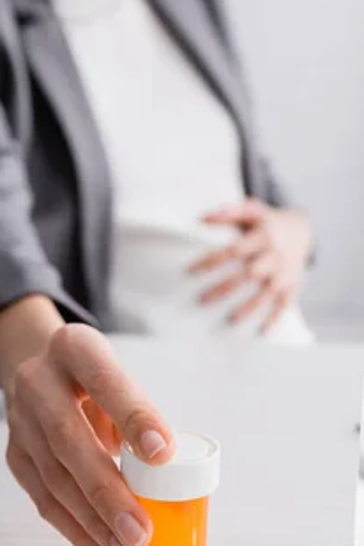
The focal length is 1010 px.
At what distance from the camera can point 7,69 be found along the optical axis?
1131mm

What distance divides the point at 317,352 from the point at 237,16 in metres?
2.09

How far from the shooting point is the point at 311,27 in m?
2.93

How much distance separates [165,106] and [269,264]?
10.8 inches

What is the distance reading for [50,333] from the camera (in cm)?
72

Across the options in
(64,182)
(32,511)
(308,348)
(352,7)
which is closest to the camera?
(32,511)

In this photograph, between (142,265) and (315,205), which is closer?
(142,265)

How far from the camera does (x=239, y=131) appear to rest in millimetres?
1377

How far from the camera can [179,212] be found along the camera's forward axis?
1.27 metres

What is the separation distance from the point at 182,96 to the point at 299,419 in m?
0.67

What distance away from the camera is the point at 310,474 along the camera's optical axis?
2.28 ft

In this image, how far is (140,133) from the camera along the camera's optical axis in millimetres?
1309

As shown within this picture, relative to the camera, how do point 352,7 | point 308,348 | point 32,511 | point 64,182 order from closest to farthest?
1. point 32,511
2. point 308,348
3. point 64,182
4. point 352,7

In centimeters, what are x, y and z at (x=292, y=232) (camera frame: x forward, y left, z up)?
(129, -14, 5)

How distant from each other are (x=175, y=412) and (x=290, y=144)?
2.29 meters

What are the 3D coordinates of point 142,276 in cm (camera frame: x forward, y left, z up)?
(121, 5, 0)

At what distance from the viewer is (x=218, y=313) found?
48.0 inches

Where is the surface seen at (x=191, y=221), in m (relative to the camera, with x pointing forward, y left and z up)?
(1.25, -0.01, 0.06)

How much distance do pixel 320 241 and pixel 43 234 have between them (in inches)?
77.8

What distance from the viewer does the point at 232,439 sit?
0.75 meters

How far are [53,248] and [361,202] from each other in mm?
1992

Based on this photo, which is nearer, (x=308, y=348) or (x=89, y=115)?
(x=308, y=348)

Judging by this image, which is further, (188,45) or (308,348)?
(188,45)
